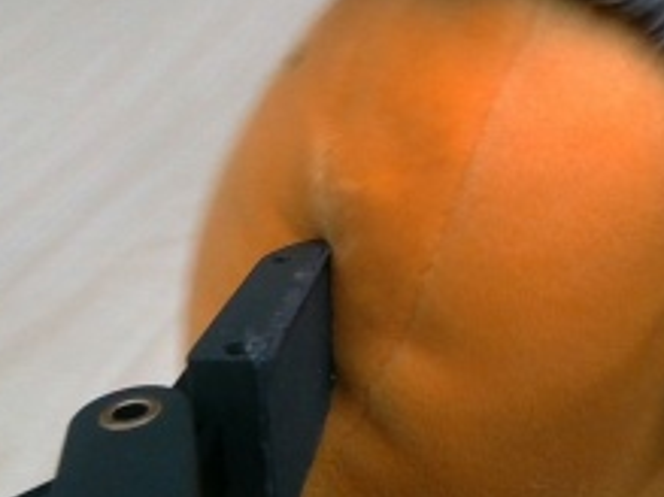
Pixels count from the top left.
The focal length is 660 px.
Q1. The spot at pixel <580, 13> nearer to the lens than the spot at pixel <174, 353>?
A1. yep

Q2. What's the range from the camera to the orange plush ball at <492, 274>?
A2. The camera is 9.6 cm from the orange plush ball at <492, 274>.

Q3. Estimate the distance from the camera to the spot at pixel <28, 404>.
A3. I'd say 21.6 cm.

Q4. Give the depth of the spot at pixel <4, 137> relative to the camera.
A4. Around 31.5 cm.

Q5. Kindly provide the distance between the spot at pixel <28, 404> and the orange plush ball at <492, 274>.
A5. About 17.0 cm apart.

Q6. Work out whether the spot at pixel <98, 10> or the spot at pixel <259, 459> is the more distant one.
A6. The spot at pixel <98, 10> is the more distant one.

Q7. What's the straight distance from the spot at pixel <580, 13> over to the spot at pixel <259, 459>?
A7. That's roughly 6.8 cm.

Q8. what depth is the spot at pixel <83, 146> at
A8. Maybe 30.2 cm.

